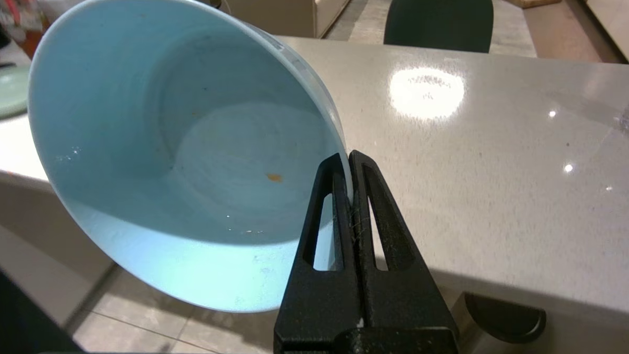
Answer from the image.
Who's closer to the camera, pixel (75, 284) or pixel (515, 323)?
Pixel (515, 323)

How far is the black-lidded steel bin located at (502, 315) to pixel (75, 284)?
~53.6 inches

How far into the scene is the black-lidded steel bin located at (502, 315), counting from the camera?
~34.8 inches

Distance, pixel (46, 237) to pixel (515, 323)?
~54.2 inches

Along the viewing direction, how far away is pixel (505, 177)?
~19.9 inches

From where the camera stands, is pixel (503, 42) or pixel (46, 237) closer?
Pixel (46, 237)

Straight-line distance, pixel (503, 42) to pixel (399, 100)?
~92.9 inches

